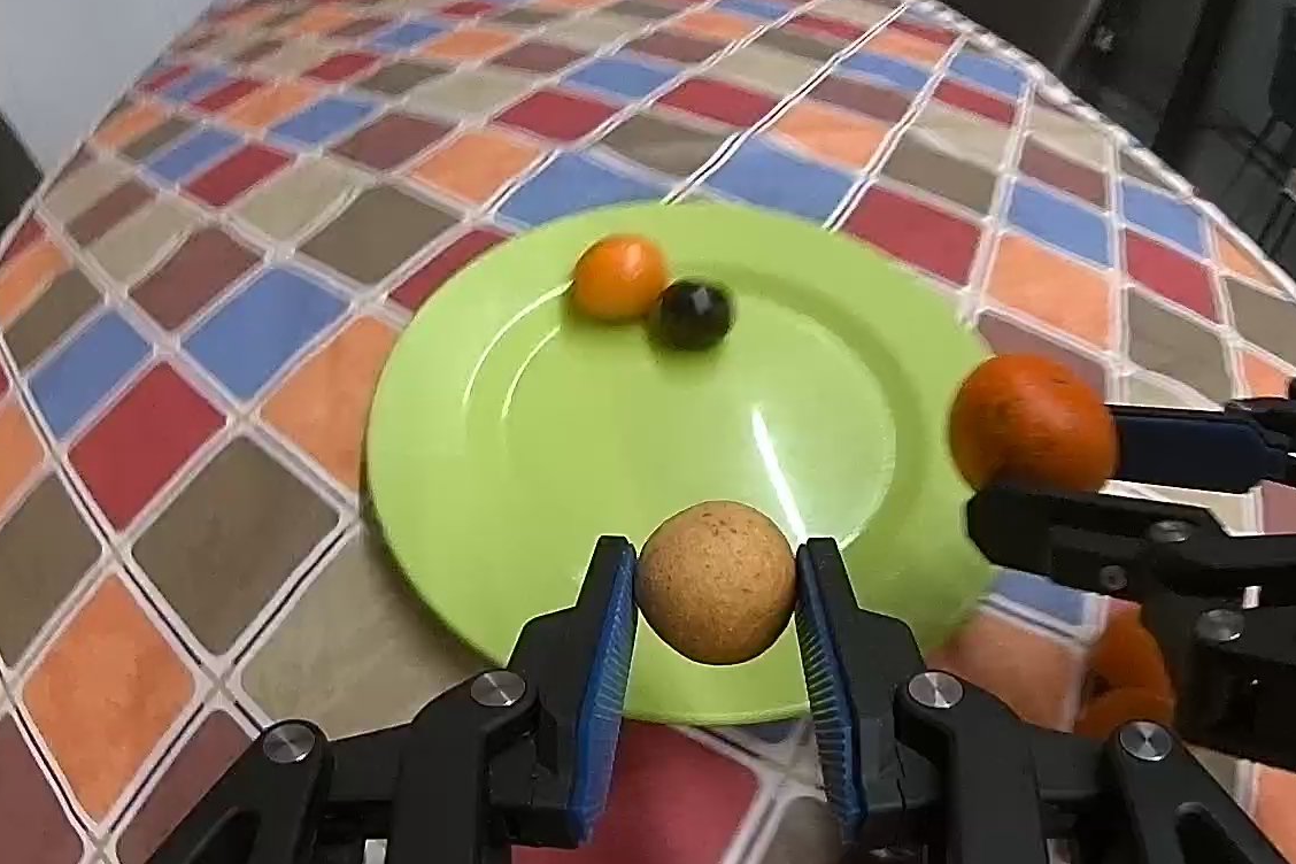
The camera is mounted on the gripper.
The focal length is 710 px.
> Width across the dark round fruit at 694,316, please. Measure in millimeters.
Looks like 29 millimeters.
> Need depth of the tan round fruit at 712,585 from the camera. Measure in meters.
Depth: 0.106 meters.
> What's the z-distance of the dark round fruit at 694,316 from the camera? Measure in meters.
Maybe 0.252 meters.
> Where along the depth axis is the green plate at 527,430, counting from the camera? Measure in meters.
It's about 0.230 meters away.
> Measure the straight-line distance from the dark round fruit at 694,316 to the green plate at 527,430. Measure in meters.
Roughly 0.071 meters.
